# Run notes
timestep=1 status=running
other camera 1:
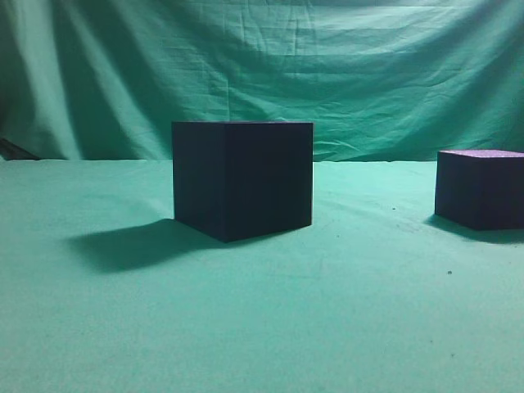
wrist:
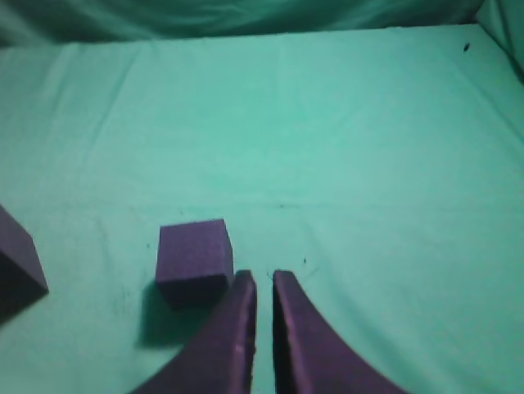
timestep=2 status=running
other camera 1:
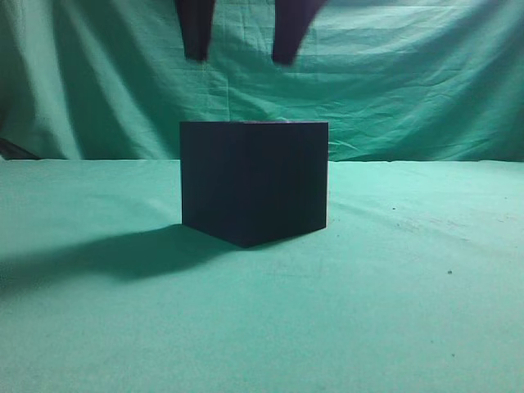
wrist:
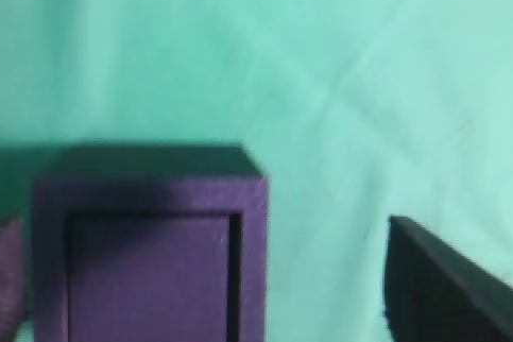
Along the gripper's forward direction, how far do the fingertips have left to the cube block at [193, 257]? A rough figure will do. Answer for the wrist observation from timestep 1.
17cm
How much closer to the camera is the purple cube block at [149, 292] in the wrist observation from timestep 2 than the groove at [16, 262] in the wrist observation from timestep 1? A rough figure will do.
15cm
